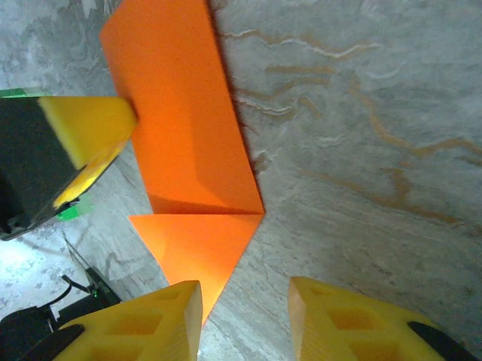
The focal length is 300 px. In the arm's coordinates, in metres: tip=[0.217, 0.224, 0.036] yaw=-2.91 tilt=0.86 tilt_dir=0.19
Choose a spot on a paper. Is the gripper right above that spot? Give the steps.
Paper: at (181, 128)
Spot straight below the gripper: (292, 260)
Error right in the image ≈ -0.060 m
Error up in the image ≈ 0.040 m
Image right, in the arm's axes = (cos(yaw), sin(yaw)) = (cos(-2.91), sin(-2.91)) = (-0.973, -0.230)
Image up, in the arm's axes = (-sin(yaw), cos(yaw)) = (0.230, -0.973)
Move = error right · image right + error up · image up = -0.060 · (-0.973, -0.230) + 0.040 · (0.230, -0.973) = (0.068, -0.025) m
Goal = tip + move = (0.217, 0.224) + (0.068, -0.025) = (0.285, 0.199) m
Distance to move = √(0.068² + (-0.025)²) = 0.072 m
Lined up (within 0.02 m)? 0.072 ≥ 0.02, so no
